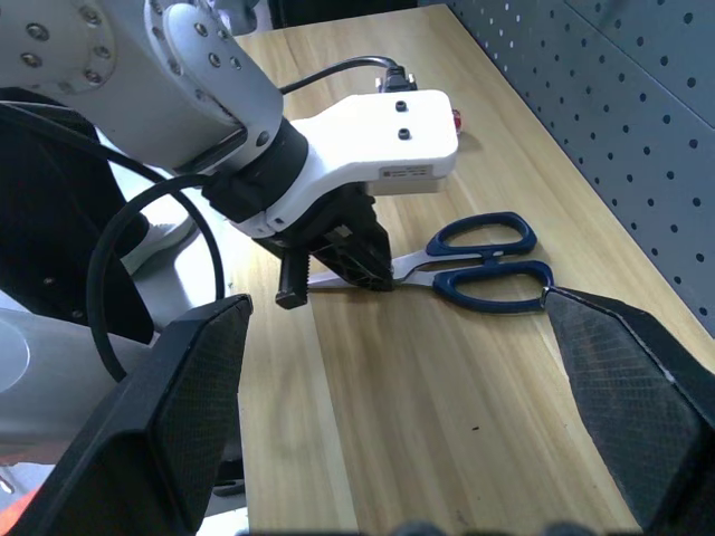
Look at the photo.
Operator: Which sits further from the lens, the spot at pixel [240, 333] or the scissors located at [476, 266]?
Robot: Looks like the scissors located at [476, 266].
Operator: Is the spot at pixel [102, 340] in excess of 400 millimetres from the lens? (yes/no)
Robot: no
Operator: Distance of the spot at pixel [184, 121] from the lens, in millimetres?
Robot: It's about 166 millimetres away.
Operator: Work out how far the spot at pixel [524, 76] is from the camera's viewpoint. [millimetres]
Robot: Approximately 417 millimetres.
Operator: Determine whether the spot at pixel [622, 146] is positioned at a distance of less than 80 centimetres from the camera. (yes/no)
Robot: yes
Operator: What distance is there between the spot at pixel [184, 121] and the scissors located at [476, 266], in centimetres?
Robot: Just about 21.3 centimetres.
